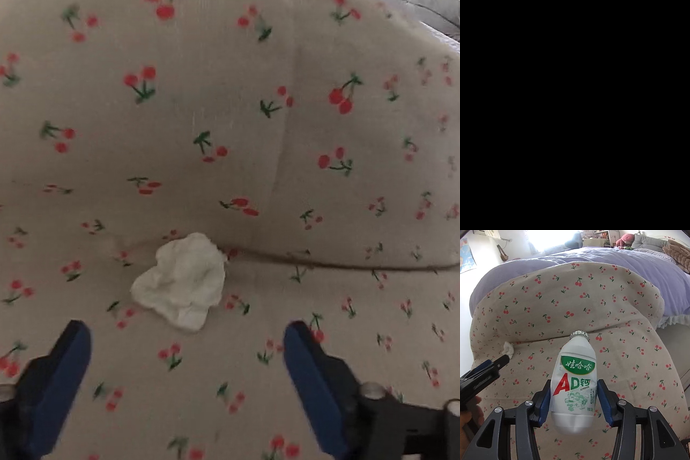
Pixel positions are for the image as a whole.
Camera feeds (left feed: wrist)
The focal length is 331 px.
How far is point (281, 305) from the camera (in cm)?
16.7
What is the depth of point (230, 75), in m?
0.10
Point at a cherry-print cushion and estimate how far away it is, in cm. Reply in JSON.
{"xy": [147, 131], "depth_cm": 10.8}
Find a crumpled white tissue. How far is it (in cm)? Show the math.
Location: (181, 281)
Edges: (155, 258), (219, 301)
Size in the image = sqrt((219 - 155)**2 + (301 - 258)**2) = 77 px
True size ~ 3.6 cm
Distance from the camera = focal length * true size / size in the image = 331 * 3.6 / 77 = 15.5 cm
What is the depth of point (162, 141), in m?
0.11
